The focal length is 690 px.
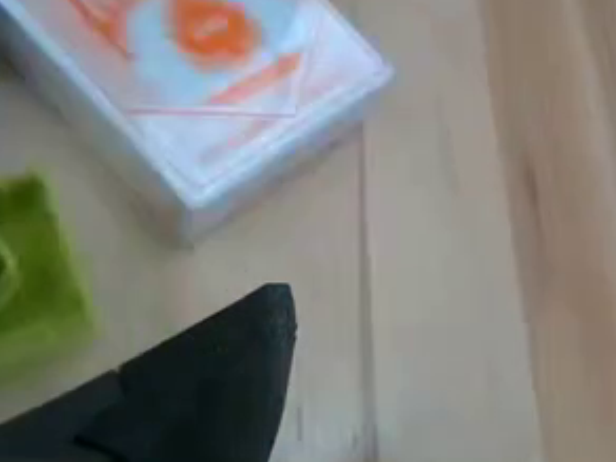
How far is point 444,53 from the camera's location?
0.689 feet

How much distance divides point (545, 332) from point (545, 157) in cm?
5.8

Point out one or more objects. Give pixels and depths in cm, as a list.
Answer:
- pack (157, 28): 16.0 cm

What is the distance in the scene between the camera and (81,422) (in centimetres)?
6.9

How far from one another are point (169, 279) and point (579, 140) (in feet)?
0.449

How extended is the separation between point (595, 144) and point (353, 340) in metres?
0.113

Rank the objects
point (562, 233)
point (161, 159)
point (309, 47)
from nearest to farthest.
point (161, 159)
point (309, 47)
point (562, 233)

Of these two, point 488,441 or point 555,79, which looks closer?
point 488,441

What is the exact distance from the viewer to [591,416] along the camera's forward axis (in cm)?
17.2

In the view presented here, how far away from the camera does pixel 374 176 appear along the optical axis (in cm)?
18.3

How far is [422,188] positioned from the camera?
0.186 metres

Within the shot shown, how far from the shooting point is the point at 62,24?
153 millimetres

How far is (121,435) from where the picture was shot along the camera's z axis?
6.6cm

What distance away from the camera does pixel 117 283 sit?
0.502 feet

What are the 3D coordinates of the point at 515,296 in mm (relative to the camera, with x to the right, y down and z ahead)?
(56, 18, 181)

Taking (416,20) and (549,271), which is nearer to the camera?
(549,271)

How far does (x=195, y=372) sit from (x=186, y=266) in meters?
0.082

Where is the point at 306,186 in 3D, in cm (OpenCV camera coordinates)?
(0.0, -1.1, 17.6)
